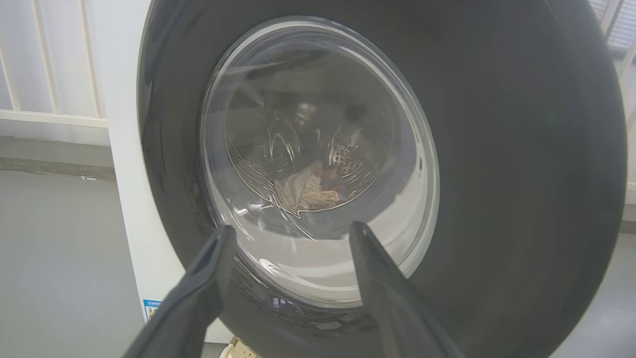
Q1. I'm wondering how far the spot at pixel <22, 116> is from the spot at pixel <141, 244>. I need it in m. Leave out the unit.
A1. 1.111

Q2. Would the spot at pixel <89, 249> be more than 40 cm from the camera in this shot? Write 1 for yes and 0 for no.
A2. 1

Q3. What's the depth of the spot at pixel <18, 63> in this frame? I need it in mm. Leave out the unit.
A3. 935

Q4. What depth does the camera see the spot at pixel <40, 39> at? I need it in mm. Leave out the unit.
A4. 895

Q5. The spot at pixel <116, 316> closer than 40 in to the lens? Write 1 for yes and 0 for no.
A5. 1

